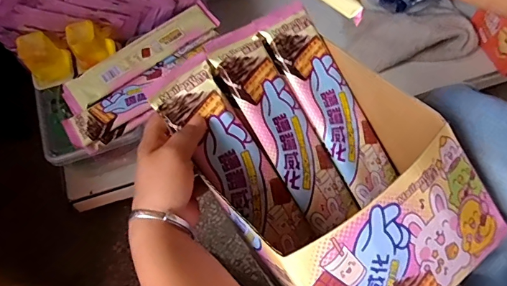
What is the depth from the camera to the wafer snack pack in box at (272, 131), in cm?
39.9
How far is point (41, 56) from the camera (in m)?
0.638
